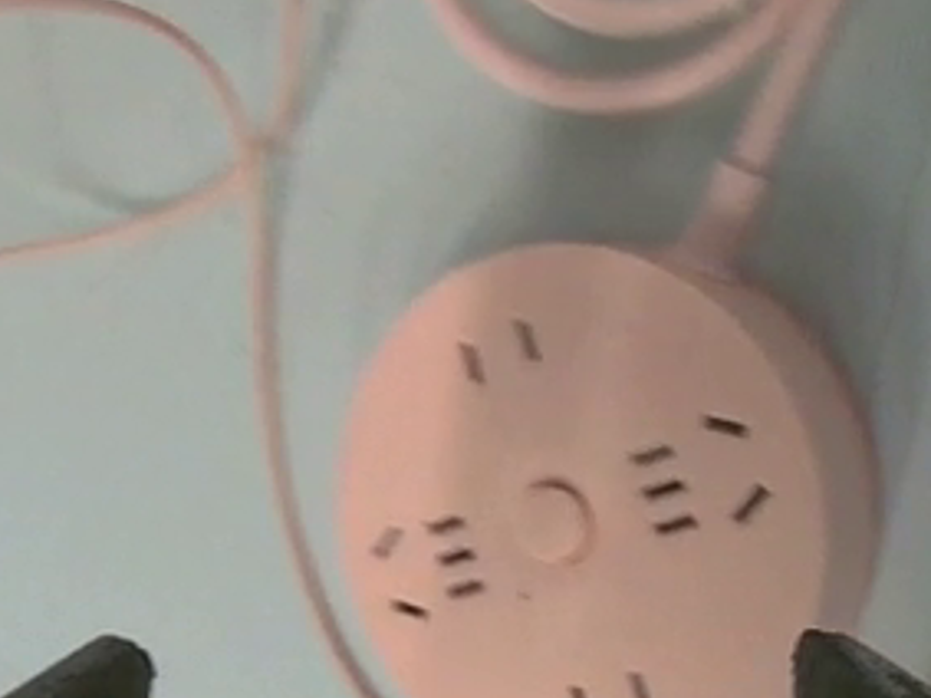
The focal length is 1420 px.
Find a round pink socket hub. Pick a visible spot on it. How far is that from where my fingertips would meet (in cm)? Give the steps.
Where the fingertips would meet: at (470, 666), depth: about 14.9 cm
Round pink socket hub: at (603, 472), depth: about 24.9 cm
Forward = object depth - fingertip depth = 24.9 - 14.9 = 10.0 cm
Right of the fingertips: about 2.3 cm
Down from the fingertips: about -2.2 cm
Distance = sqrt(forward^2 + right^2 + down^2) = sqrt(10.0^2 + 2.3^2 + (-2.2)^2) = 10.5 cm
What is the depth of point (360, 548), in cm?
27.9
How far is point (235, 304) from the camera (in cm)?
32.6
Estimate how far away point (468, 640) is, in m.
0.269
